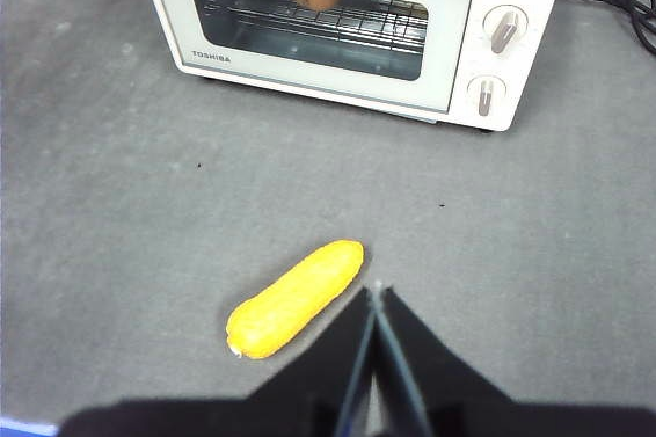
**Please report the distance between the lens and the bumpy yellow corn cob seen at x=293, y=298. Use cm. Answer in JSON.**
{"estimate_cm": 41.0}

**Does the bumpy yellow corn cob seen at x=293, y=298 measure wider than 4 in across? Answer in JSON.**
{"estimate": false}

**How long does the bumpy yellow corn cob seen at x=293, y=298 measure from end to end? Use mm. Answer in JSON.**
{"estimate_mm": 132}

